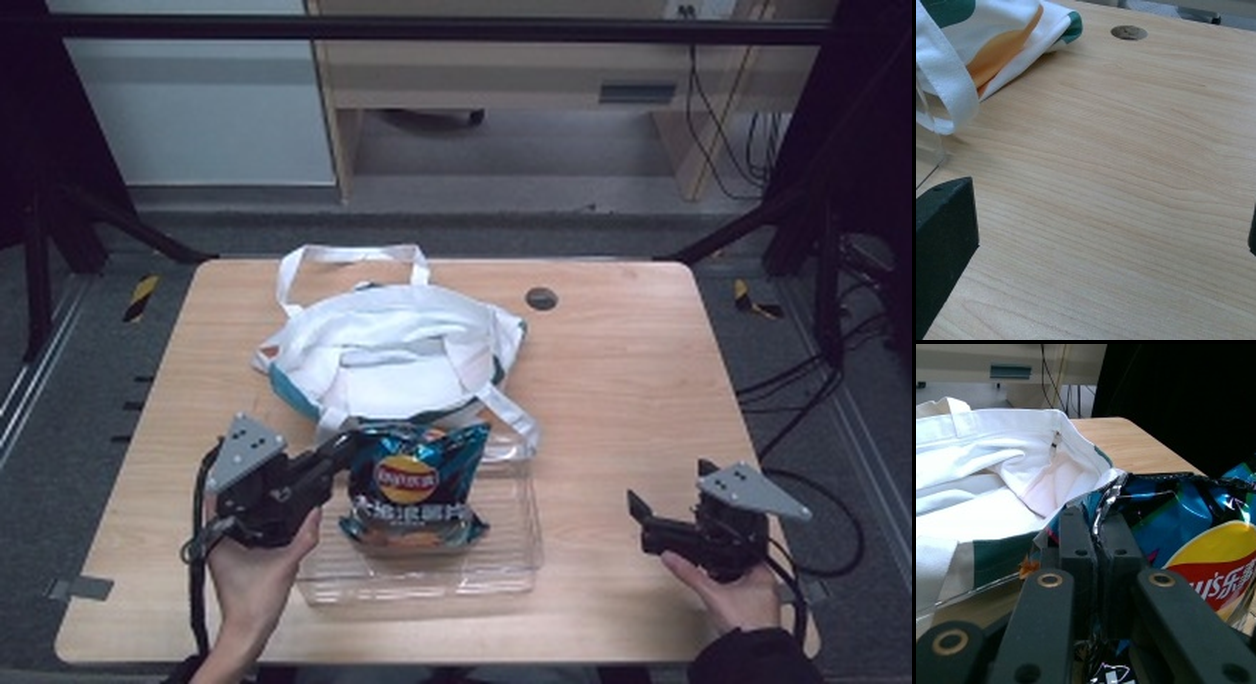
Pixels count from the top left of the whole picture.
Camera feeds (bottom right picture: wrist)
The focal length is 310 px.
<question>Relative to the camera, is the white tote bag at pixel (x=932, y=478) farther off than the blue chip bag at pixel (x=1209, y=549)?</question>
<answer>yes</answer>
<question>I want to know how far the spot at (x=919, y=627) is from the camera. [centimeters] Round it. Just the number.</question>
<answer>18</answer>
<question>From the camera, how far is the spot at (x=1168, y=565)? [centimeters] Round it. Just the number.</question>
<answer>13</answer>
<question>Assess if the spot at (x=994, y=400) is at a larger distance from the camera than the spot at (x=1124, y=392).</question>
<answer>yes</answer>
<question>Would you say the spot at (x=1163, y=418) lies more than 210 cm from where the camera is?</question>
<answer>no</answer>
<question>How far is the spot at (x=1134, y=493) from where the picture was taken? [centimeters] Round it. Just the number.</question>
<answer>12</answer>
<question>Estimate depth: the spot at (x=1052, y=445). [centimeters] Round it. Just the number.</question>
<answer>39</answer>
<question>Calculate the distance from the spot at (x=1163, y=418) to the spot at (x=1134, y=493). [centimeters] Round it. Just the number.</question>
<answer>160</answer>
